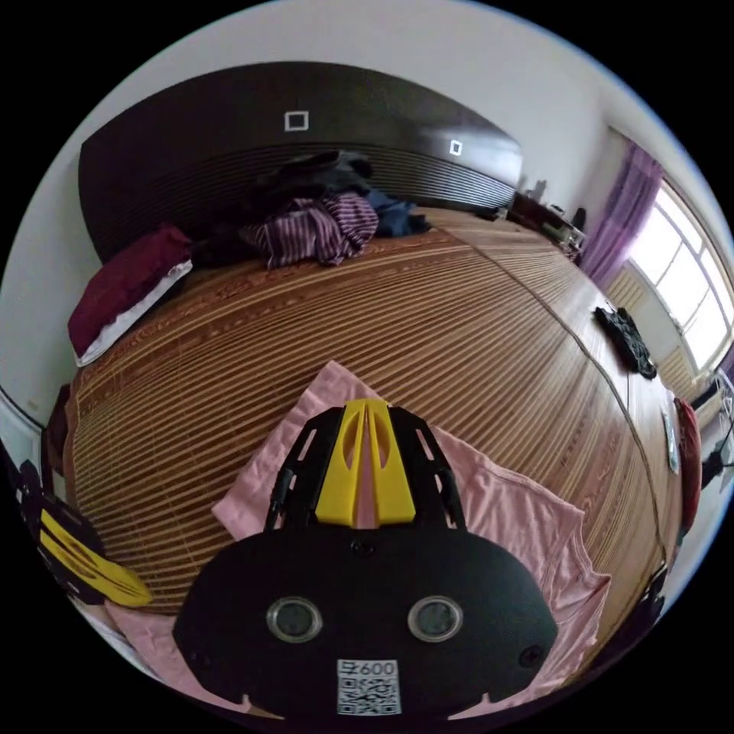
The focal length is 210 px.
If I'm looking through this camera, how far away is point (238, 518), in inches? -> About 7.4 in from the camera.
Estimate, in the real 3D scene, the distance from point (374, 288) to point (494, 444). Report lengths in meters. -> approx 0.369 m
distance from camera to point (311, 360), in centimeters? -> Looks like 31.8 cm.
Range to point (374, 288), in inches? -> The camera is 17.1 in from point (374, 288).
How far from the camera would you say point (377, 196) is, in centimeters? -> Somewhere near 67.2 cm.
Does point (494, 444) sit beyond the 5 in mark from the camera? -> yes
